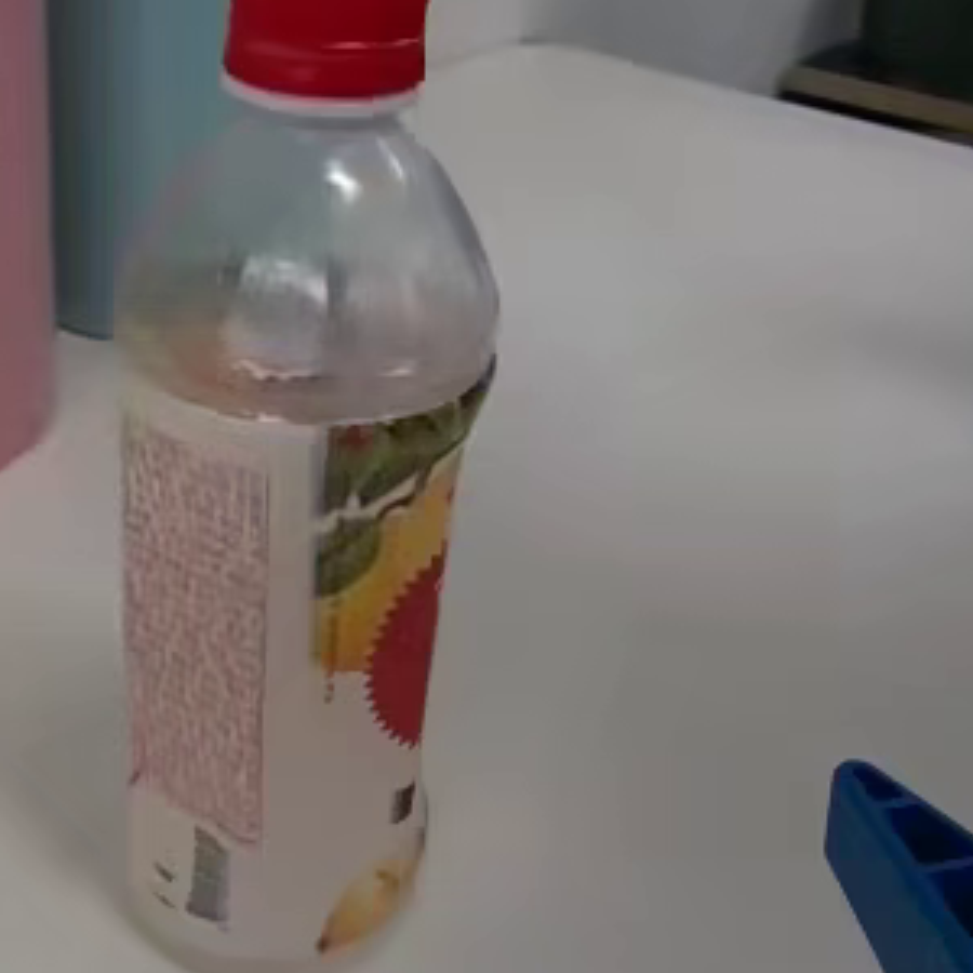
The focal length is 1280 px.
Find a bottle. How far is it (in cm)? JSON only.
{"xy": [309, 348], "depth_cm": 19.7}
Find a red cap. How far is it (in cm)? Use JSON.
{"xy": [300, 8], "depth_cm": 18.4}
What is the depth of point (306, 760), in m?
0.238
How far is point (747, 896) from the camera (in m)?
0.294
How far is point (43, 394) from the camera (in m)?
0.452
